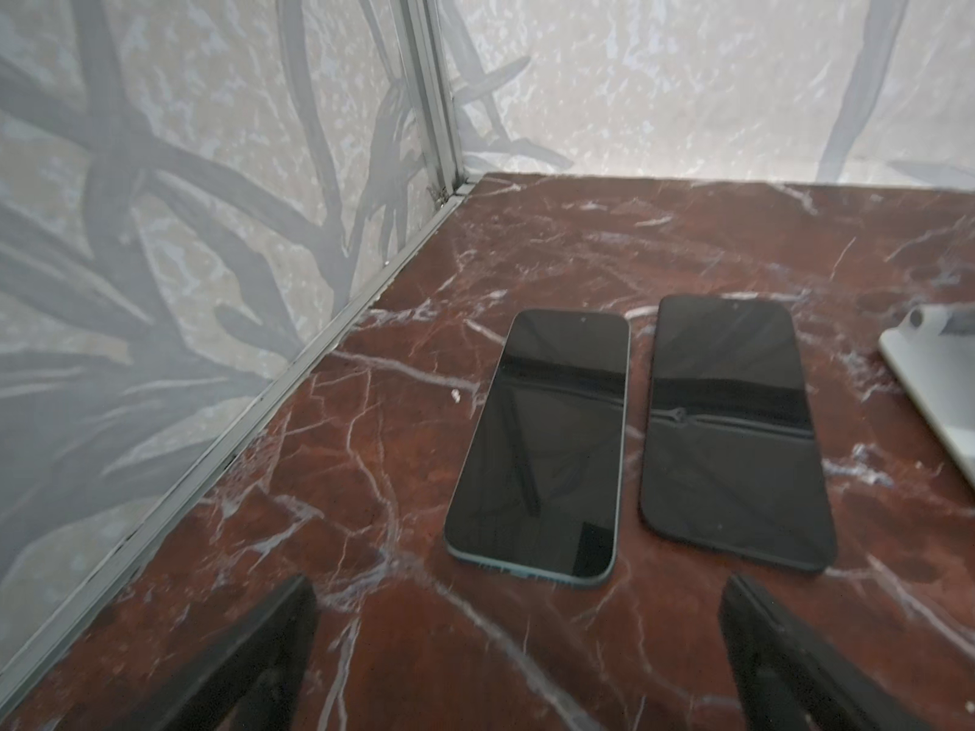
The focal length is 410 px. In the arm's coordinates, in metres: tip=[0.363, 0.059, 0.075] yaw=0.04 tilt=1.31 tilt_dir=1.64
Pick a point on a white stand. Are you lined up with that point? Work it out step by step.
White stand: pixel (957, 371)
Going straight down, the gripper lands at: (535, 683)
Gap right in the image ≈ 0.206 m
Gap up in the image ≈ 0.104 m
Image right, in the arm's axes = (cos(yaw), sin(yaw)) = (cos(0.04), sin(0.04)) = (0.999, 0.040)
Image up, in the arm's axes = (-sin(yaw), cos(yaw)) = (-0.040, 0.999)
Move = gap right · image right + gap up · image up = 0.206 · (0.999, 0.040) + 0.104 · (-0.040, 0.999) = (0.202, 0.112) m
Goal = tip + move = (0.363, 0.059) + (0.202, 0.112) = (0.565, 0.171) m
Length of the move = √(0.202² + 0.112²) = 0.231 m
Lined up (within 0.02 m)? 0.231 ≥ 0.02, so no
